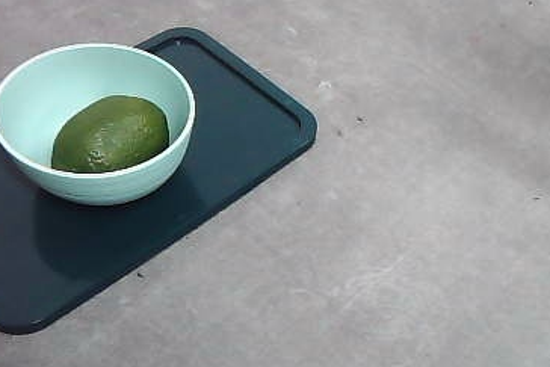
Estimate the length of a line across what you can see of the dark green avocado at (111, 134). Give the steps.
Real size ≈ 6.7 cm
Opposite edges: (58, 134), (168, 134)
Apparent size = 168 - 58 = 110 px
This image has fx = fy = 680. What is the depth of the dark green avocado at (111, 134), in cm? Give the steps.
Distance from the camera = focal length * real size / apparent size = 680 * 6.7 / 110 = 41.4 cm
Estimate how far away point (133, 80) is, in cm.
45.8
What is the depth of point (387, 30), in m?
0.618
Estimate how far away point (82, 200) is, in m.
0.423
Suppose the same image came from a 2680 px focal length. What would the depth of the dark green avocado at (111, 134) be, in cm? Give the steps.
Distance from the camera = focal length * real size / apparent size = 2680 * 6.7 / 110 = 163.2 cm
